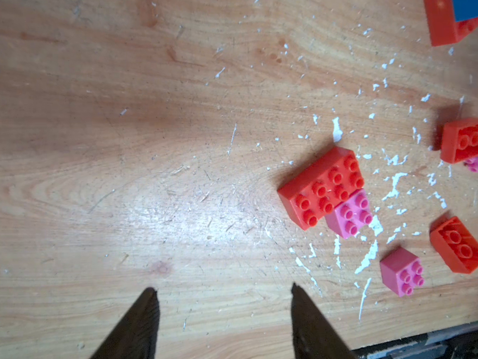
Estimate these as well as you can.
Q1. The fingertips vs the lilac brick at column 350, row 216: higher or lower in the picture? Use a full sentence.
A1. In the picture, the fingertips appear lower than the lilac brick at column 350, row 216.

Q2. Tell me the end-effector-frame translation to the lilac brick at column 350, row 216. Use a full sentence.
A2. The fingertips will meet the lilac brick at column 350, row 216 after a gripper-frame move of 10.5 centimeters right, 3.5 centimeters down and 9.2 centimeters forward.

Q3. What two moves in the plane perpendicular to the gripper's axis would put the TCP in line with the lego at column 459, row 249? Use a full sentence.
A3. To line the gripper up with the lego at column 459, row 249 in its own frame, it should move 25.5 centimeters right and 10.4 centimeters down.

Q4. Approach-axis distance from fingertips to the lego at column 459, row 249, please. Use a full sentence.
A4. Ignoring sideways offset, the lego at column 459, row 249 is ahead of the fingertips along the gripper's axis by 12.6 centimeters.

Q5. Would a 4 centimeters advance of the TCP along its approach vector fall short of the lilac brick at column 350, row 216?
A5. yep

